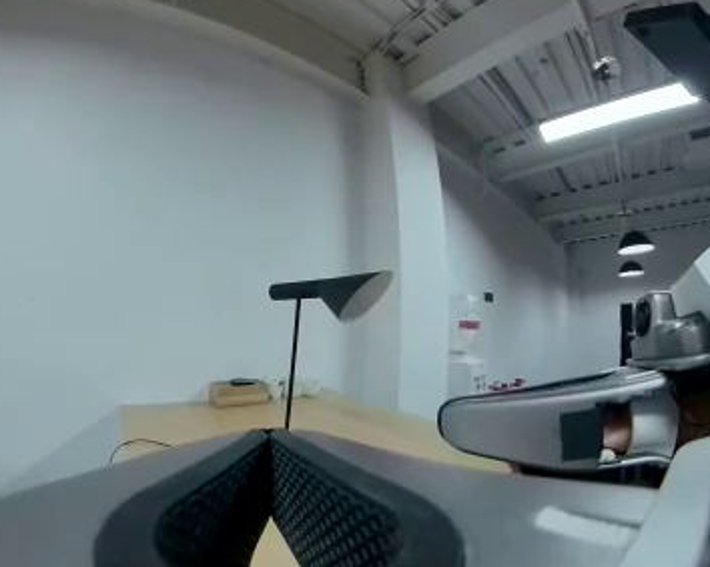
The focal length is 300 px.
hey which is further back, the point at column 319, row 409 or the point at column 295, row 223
The point at column 295, row 223
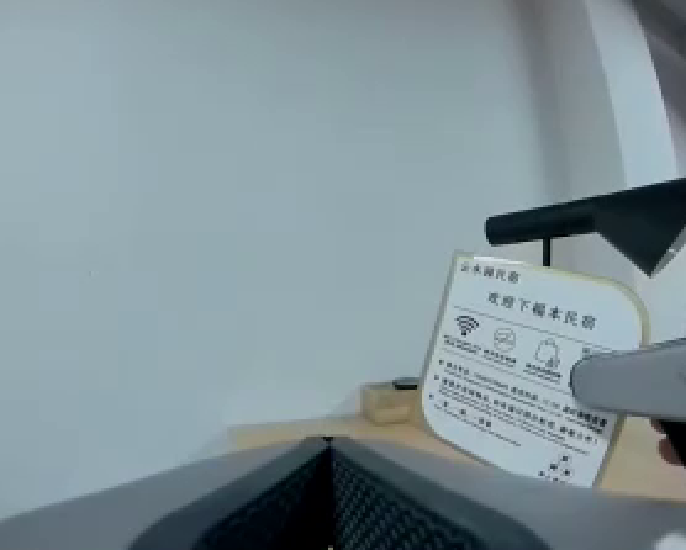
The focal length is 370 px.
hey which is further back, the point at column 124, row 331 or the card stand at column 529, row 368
The point at column 124, row 331
